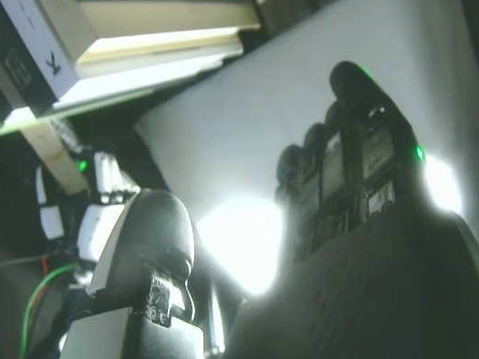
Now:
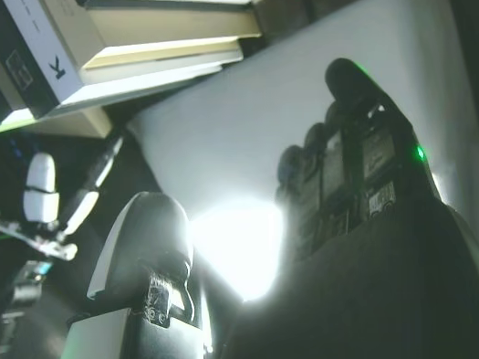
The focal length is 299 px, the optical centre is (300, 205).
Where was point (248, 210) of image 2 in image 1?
[255, 208]
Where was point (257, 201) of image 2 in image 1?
[264, 198]
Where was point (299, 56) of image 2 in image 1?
[301, 48]
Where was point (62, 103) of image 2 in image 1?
[60, 100]
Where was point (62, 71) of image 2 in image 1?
[58, 67]
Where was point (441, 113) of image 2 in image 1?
[449, 101]
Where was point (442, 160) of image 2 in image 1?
[451, 150]
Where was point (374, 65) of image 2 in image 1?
[378, 54]
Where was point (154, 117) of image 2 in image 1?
[160, 117]
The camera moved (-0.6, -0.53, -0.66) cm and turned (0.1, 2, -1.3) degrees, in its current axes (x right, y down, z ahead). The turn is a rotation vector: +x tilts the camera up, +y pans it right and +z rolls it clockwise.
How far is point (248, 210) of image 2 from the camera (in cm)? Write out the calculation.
Match in image 1: (255, 208)
Lens distortion: small
With the camera's turn undone = (255, 208) rotated by (-0.1, -2, 1.3) degrees = (244, 207)
Disparity in x = 244 - 248 = -4 px, too small to triangulate
Estimated depth ≈ 51.5 cm
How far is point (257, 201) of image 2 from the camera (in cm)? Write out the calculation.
Match in image 1: (264, 198)
Lens distortion: small
With the camera's turn undone = (264, 198) rotated by (-0.1, -2, 1.3) degrees = (254, 198)
Disparity in x = 254 - 257 = -3 px, too small to triangulate
Estimated depth ≈ 49.6 cm
